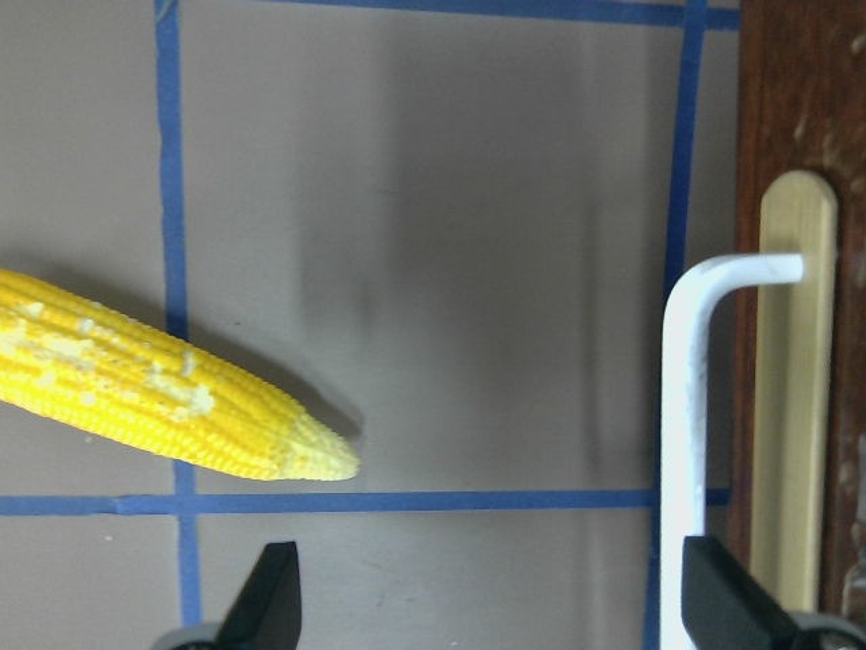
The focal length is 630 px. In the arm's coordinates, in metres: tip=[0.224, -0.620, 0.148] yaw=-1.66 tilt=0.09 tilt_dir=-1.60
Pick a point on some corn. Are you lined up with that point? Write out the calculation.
Corn: at (85, 366)
Going straight down, the gripper lands at: (435, 410)
Gap right in the image ≈ -0.144 m
Gap up in the image ≈ 0.035 m
Image right, in the arm's axes = (cos(yaw), sin(yaw)) = (cos(-1.66), sin(-1.66)) = (-0.089, -0.996)
Image up, in the arm's axes = (-sin(yaw), cos(yaw)) = (0.996, -0.089)
Move = gap right × image right + gap up × image up = -0.144 × (-0.089, -0.996) + 0.035 × (0.996, -0.089) = (0.048, 0.140) m
Target = tip + move = (0.224, -0.620) + (0.048, 0.140) = (0.272, -0.480) m
Distance to move = √(0.048² + 0.140²) = 0.148 m
Lined up (within 0.02 m)? 0.148 ≥ 0.02, so no
